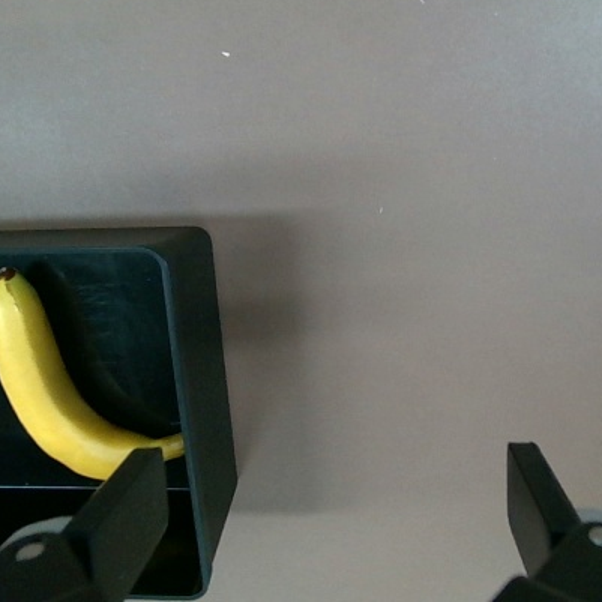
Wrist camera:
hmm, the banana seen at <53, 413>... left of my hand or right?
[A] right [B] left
[B]
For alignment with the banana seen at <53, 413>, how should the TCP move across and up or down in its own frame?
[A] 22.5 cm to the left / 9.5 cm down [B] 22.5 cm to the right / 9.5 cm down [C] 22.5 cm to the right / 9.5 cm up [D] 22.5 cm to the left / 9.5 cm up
[A]
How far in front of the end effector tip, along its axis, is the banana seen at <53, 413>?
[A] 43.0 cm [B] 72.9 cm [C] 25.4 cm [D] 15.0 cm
[C]
